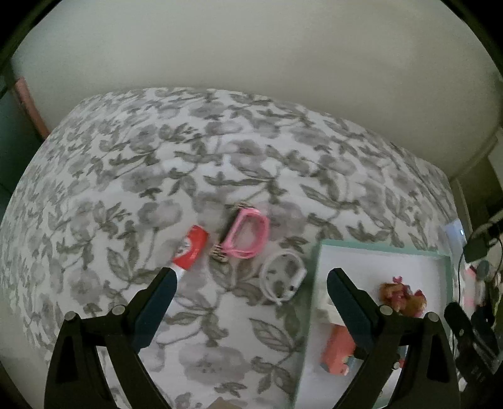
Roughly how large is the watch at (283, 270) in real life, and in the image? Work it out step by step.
Real size ≈ 6.2 cm
Opposite edges: (266, 298), (296, 251)
Size in pixels = sqrt((296 - 266)^2 + (298 - 251)^2) = 56 px
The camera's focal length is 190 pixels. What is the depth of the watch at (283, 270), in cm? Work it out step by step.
Depth = focal length * real size / size in pixels = 190 * 6.2 / 56 = 21.0 cm
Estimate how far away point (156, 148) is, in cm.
29.8
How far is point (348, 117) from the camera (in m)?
0.386
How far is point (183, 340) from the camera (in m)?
0.180
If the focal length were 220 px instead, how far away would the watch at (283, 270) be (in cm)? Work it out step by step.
Depth = focal length * real size / size in pixels = 220 * 6.2 / 56 = 24.4 cm
